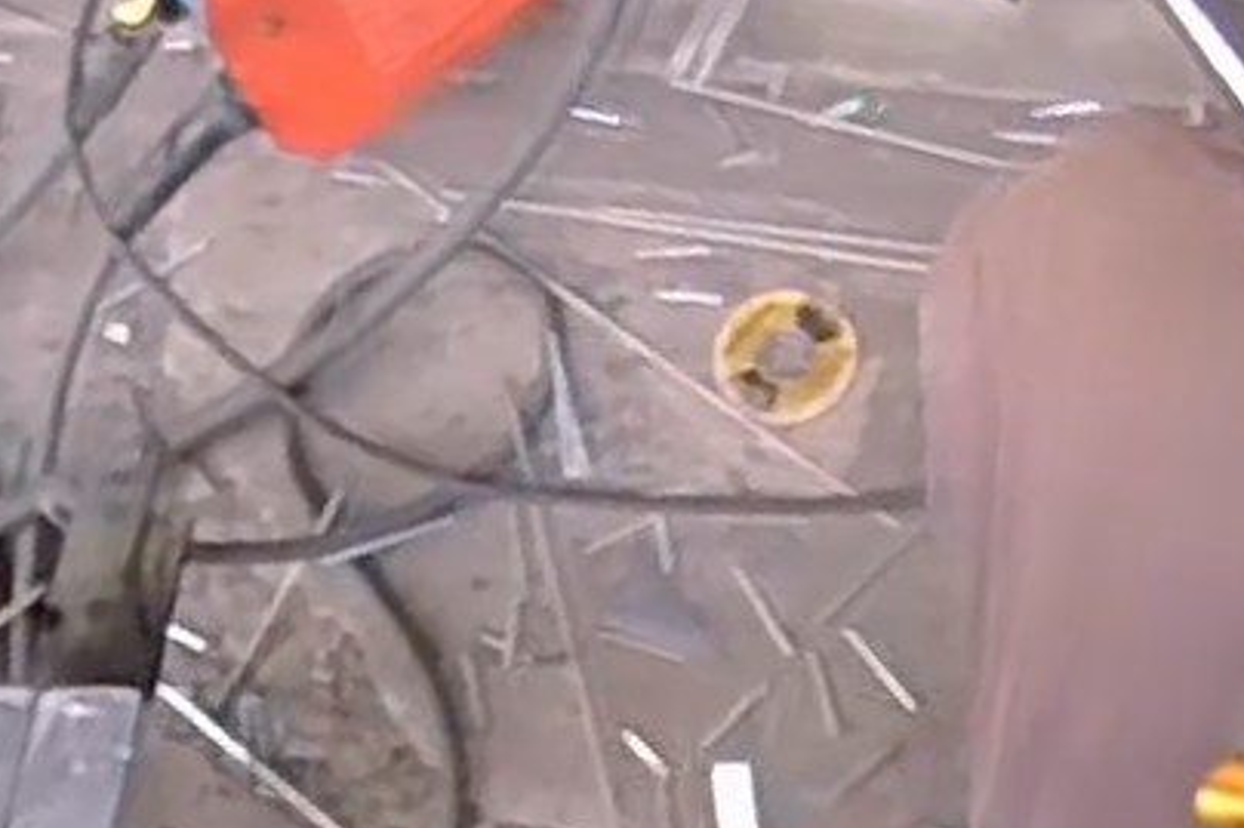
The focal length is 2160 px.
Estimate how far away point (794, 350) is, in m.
0.958
